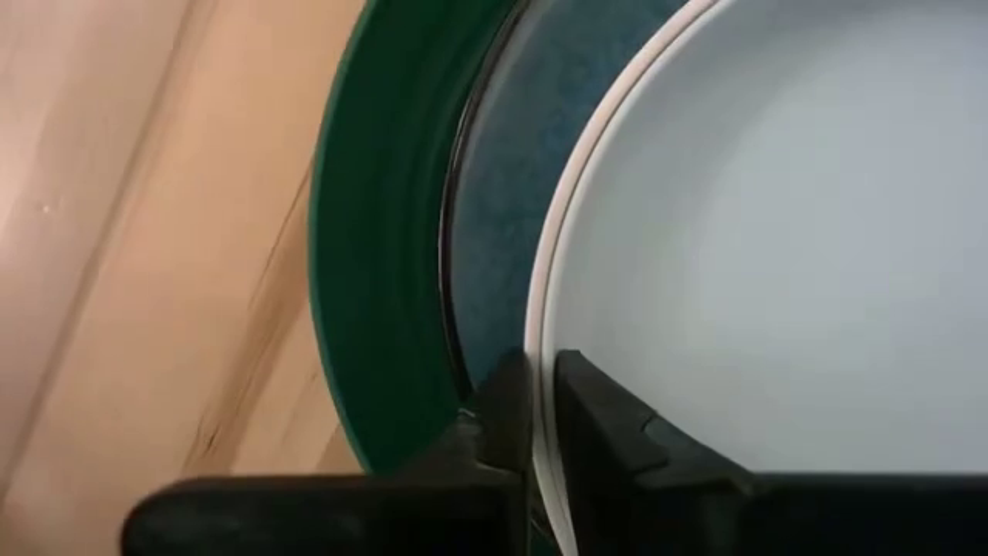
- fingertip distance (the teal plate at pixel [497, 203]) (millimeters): 49
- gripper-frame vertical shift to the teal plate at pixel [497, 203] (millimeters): 29 up
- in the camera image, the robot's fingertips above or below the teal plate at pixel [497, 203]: below
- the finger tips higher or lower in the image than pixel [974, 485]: higher
